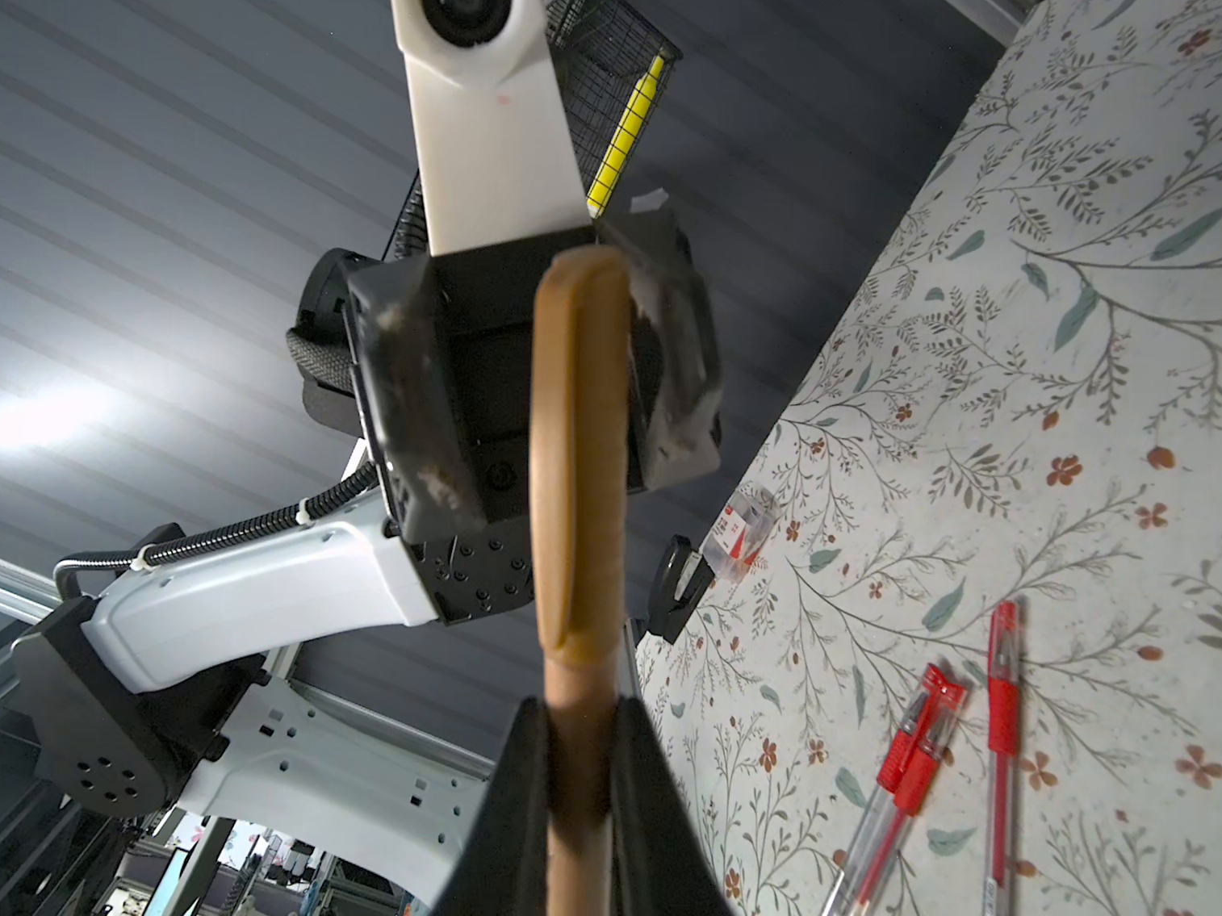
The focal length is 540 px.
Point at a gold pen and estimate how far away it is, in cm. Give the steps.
Pixel: (574, 751)
Edges: (536, 581), (622, 582)
Size in the image = sqrt((622 - 536)^2 + (582 - 581)^2) = 86 px
Real size: about 1.2 cm
Depth = focal length * real size / size in the image = 540 * 1.2 / 86 = 7.5 cm
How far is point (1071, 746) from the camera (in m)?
0.22
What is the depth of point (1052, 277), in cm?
33.0
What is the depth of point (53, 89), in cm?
52.0
